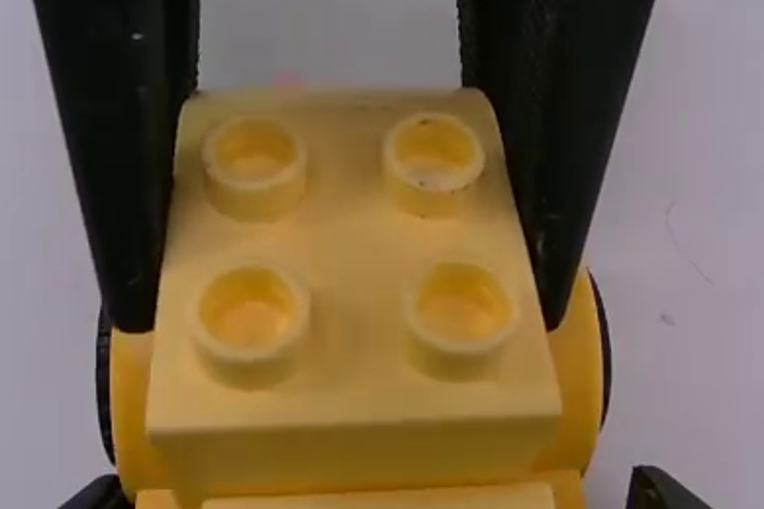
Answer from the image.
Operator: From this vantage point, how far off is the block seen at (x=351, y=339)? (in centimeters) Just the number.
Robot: 6.7
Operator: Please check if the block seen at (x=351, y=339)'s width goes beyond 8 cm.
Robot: No
